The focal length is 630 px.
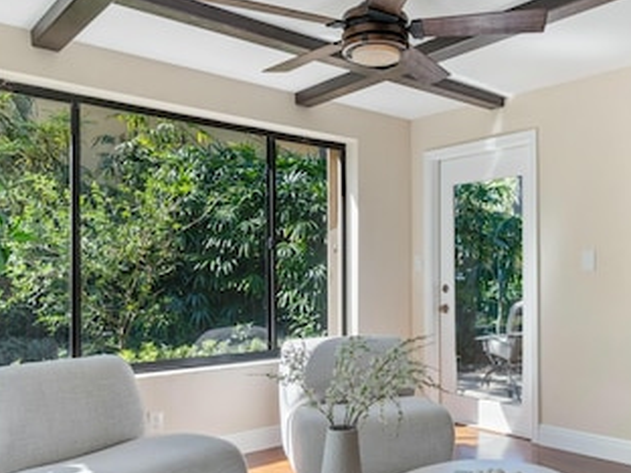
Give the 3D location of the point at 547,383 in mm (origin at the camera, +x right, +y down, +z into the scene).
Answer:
(1597, 1012, 4119)

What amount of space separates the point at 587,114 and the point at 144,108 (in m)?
2.82

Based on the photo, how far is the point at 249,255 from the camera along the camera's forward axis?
4492 millimetres

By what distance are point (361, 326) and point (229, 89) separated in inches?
76.1

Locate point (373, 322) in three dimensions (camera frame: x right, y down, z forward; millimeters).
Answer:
(462, 673, 4880)

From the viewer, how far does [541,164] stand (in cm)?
426

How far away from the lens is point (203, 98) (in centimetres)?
426

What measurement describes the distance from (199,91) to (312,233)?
129 centimetres

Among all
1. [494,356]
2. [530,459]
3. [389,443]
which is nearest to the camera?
[389,443]

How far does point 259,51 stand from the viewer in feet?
12.6

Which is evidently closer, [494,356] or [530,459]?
[530,459]

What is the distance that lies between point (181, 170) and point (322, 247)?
121 centimetres

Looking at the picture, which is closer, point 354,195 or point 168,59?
point 168,59

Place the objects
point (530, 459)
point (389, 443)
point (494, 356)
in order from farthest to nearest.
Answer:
1. point (494, 356)
2. point (530, 459)
3. point (389, 443)

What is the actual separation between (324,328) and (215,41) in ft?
7.26

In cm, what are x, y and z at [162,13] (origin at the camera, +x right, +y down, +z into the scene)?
(-69, -104, 316)

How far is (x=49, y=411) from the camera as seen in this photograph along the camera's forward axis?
9.19 ft

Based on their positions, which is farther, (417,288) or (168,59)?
(417,288)

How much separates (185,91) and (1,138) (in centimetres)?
105

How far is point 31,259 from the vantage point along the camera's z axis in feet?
12.3

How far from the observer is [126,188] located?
4.08 meters

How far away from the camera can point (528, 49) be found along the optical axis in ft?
11.7

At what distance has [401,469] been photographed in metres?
3.17
